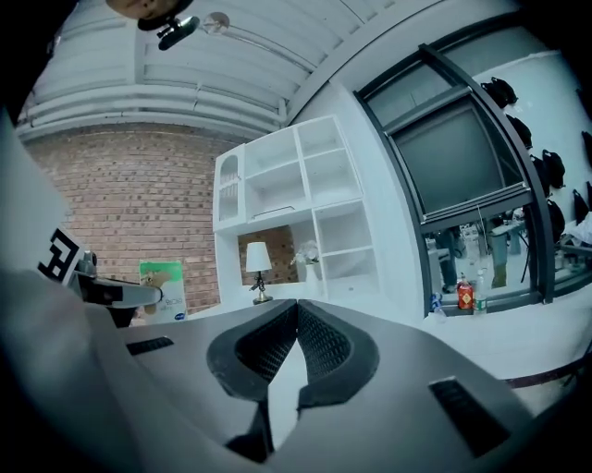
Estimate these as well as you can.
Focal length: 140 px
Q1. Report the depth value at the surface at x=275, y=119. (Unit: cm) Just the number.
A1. 130.9

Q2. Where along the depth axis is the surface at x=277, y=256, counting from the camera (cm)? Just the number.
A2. 145.1

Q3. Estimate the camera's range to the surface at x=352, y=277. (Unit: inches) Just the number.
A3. 32.6

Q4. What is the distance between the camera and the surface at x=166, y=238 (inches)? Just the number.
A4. 35.0

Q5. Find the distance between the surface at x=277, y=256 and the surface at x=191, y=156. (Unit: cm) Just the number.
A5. 136.5

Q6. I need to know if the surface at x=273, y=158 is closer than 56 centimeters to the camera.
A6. no

